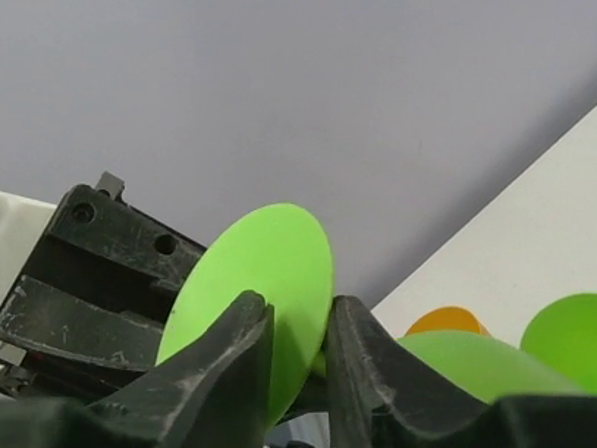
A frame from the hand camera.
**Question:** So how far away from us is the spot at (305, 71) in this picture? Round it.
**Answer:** 0.66 m.

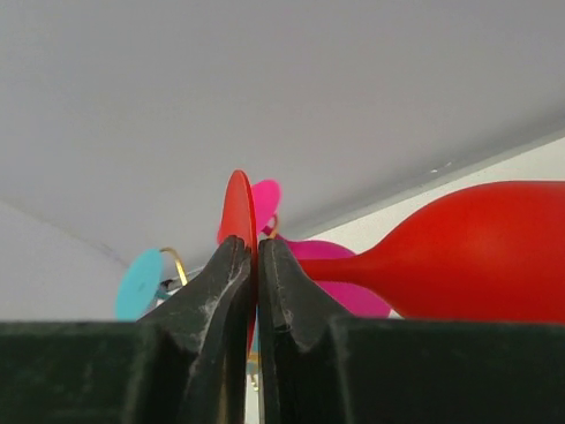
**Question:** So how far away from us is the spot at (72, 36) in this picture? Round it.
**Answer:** 0.55 m.

